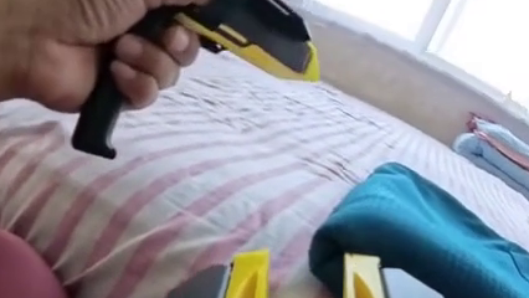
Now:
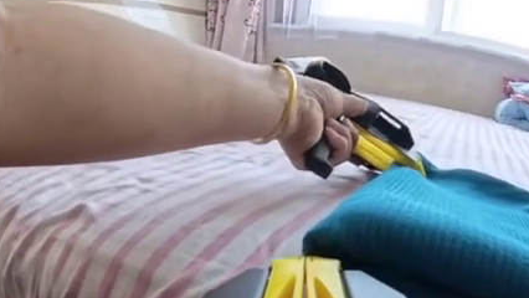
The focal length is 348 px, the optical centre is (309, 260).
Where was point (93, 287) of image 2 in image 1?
[55, 216]
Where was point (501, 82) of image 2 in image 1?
[466, 115]
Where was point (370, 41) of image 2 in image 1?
[356, 40]
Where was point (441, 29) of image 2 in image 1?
[427, 49]
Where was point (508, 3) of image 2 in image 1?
[498, 46]
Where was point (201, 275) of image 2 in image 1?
[190, 230]
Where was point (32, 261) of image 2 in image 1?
out of view
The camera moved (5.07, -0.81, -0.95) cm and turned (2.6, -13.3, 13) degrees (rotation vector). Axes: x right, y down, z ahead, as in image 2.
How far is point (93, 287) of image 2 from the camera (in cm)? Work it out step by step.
Match in image 1: (55, 216)
Lens distortion: too large to triangulate
Depth by eye ≈ 26.8 cm
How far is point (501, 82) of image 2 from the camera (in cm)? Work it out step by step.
Match in image 1: (466, 115)
Lens distortion: too large to triangulate
Depth by eye ≈ 176.9 cm
